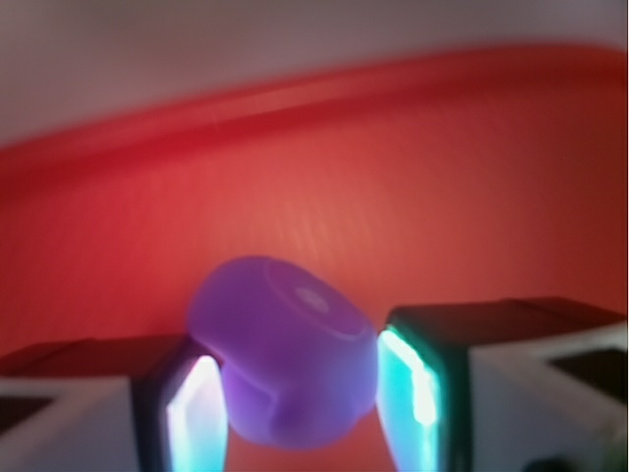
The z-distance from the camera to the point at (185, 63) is 118 millimetres.
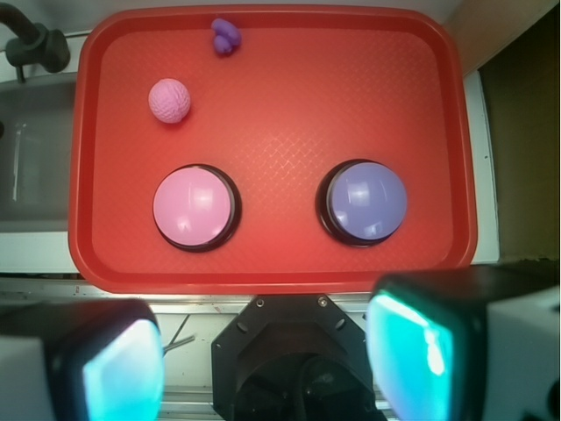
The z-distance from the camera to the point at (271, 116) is 310 millimetres.
